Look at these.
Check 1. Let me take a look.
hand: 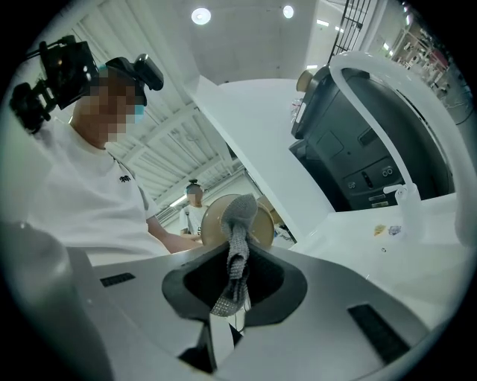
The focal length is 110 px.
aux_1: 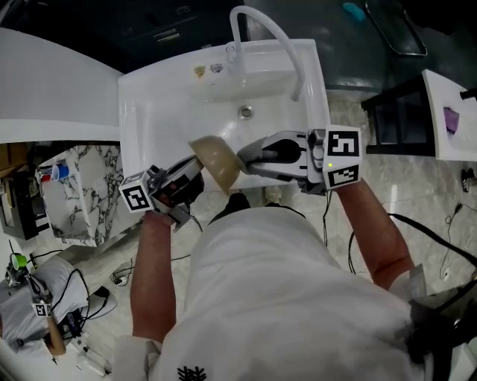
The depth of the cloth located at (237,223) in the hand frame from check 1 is 0.10 m.
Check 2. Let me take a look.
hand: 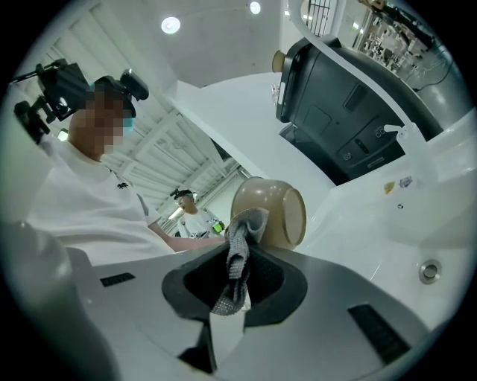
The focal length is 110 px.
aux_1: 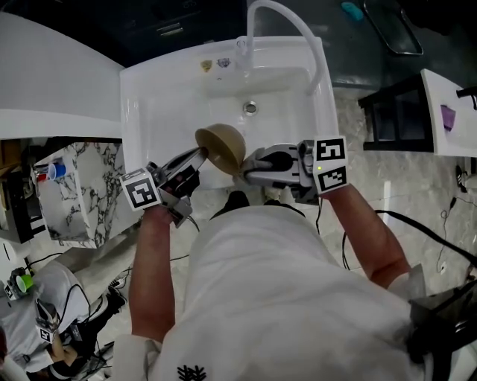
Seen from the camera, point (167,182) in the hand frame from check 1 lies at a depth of 2.80 m.
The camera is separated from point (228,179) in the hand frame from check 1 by 3.52 m.
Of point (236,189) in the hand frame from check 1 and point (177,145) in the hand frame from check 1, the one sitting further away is point (236,189) in the hand frame from check 1.
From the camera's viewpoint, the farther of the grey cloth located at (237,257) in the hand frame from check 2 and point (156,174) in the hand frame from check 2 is point (156,174) in the hand frame from check 2.
